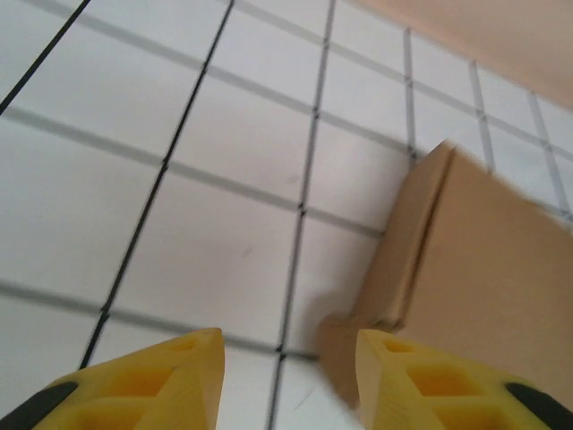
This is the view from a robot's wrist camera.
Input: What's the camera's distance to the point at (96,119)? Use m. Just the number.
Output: 0.233
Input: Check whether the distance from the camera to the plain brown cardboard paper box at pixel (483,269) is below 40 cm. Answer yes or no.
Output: yes
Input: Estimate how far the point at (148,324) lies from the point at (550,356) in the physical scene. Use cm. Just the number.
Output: 23.4
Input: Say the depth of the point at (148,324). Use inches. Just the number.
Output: 7.4
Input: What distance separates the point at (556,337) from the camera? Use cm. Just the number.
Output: 21.8
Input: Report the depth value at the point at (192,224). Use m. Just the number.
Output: 0.224
